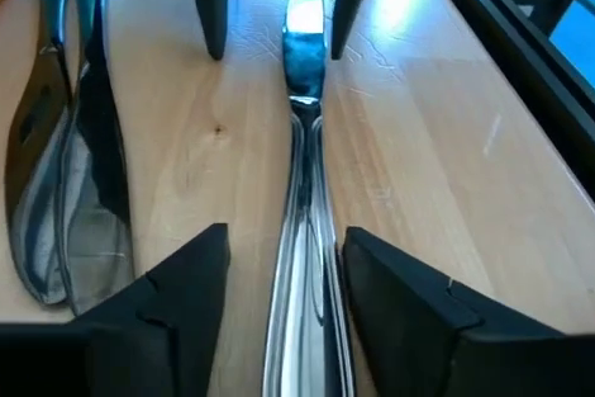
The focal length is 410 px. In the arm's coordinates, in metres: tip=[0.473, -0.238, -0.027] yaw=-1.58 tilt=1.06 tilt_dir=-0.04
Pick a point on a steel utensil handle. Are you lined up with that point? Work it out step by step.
Steel utensil handle: at (299, 169)
Going straight down, the gripper lands at: (282, 246)
Error right in the picture ≈ 0.008 m
Error up in the picture ≈ 0.028 m
Picture right, in the arm's axes = (cos(yaw), sin(yaw)) = (cos(-1.58), sin(-1.58)) = (-0.009, -1.000)
Picture up, in the arm's axes = (-sin(yaw), cos(yaw)) = (1.000, -0.009)
Move = error right · picture right + error up · picture up = 0.008 · (-0.009, -1.000) + 0.028 · (1.000, -0.009) = (0.028, -0.008) m
New position = tip + move = (0.473, -0.238) + (0.028, -0.008) = (0.501, -0.246) m
Length of the move = √(0.028² + (-0.008)²) = 0.029 m
Lined up (within 0.02 m)? 0.029 ≥ 0.02, so no
